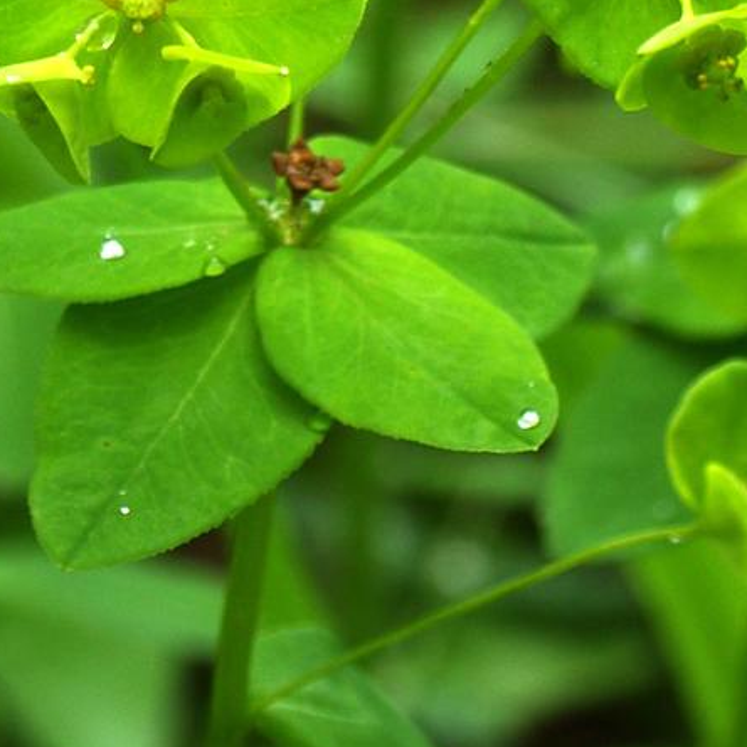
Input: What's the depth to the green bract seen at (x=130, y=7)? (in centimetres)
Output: 22
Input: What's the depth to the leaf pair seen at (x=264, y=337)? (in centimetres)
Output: 23
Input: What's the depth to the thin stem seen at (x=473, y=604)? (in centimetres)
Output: 24
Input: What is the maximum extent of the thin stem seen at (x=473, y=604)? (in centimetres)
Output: 3
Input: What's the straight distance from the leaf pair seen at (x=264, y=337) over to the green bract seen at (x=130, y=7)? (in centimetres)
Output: 3
